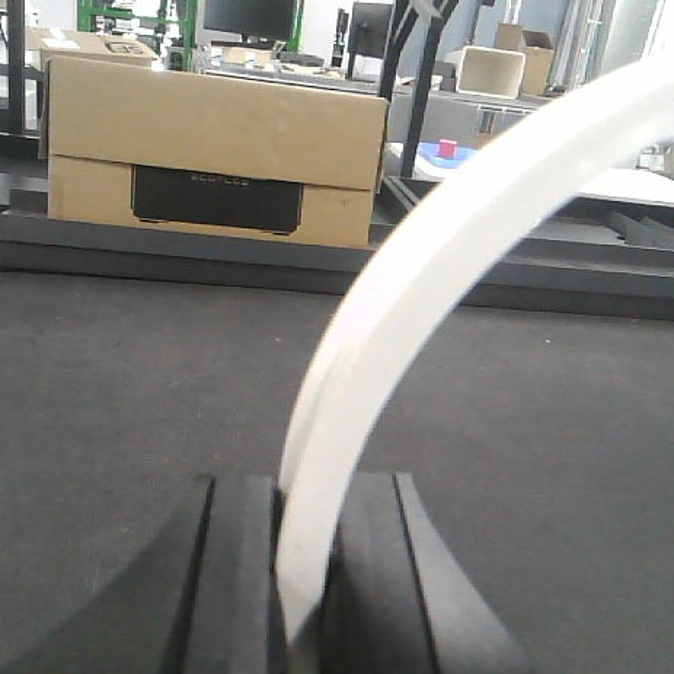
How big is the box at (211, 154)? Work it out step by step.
True size ≈ 45.0 cm
Opposite edges: (49, 137), (377, 172)
Apparent size = √((377 - 49)² + (172 - 137)²) = 330 px
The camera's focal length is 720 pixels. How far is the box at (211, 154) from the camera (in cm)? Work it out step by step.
Distance = focal length × true size / apparent size = 720 × 45.0 / 330 = 98.2 cm
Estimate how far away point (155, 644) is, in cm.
7.1
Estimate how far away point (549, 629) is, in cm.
52.9
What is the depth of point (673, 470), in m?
0.751
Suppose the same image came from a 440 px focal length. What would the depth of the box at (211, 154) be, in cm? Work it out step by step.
Distance = focal length × true size / apparent size = 440 × 45.0 / 330 = 60.0 cm
